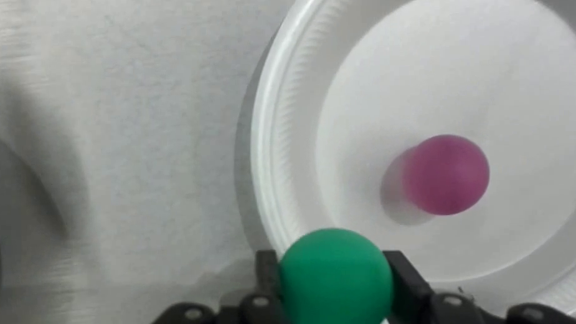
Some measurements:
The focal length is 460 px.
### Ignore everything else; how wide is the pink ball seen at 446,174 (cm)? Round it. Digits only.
4

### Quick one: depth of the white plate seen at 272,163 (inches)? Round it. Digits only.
9

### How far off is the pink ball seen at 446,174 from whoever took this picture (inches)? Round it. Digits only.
8

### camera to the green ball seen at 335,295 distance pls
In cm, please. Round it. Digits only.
14

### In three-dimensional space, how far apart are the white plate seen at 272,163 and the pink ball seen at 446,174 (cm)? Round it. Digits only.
8

